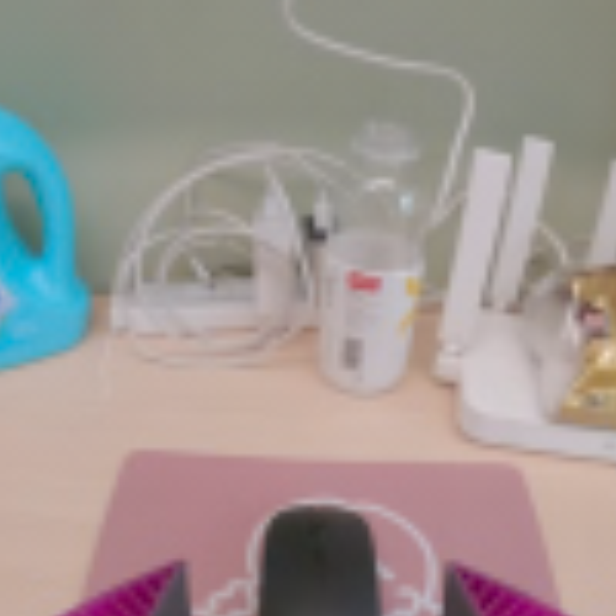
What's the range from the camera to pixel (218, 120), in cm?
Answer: 41.9 centimeters.
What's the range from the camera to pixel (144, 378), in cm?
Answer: 39.2 centimeters.
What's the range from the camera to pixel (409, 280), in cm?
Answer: 33.7 centimeters.
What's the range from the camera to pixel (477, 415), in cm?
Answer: 33.4 centimeters.
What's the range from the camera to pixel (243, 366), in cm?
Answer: 41.0 centimeters.
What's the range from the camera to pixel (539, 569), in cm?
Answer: 26.0 centimeters.
